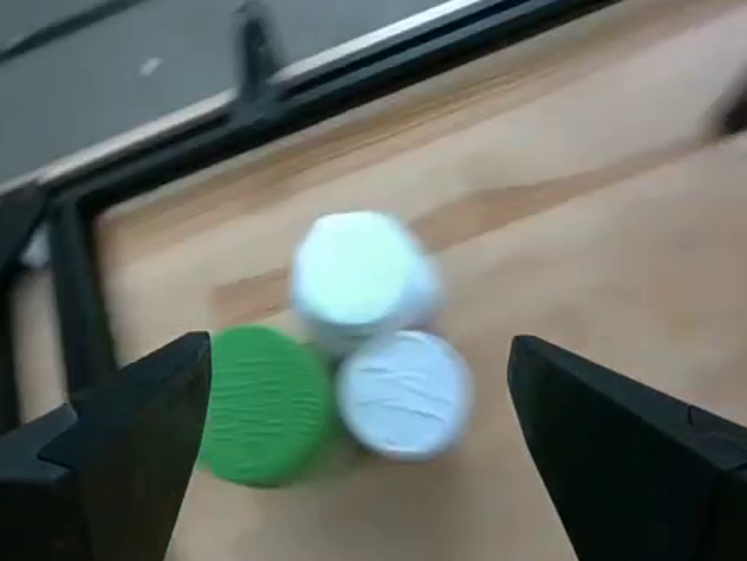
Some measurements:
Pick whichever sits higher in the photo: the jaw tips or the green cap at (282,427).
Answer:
the jaw tips
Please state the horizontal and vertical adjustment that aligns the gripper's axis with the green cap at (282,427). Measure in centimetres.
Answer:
left: 2.2 centimetres, down: 4.4 centimetres
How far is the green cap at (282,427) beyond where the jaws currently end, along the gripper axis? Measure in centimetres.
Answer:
3.8 centimetres
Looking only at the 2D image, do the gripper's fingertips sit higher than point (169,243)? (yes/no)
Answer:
no
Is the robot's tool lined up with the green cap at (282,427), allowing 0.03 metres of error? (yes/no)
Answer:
no
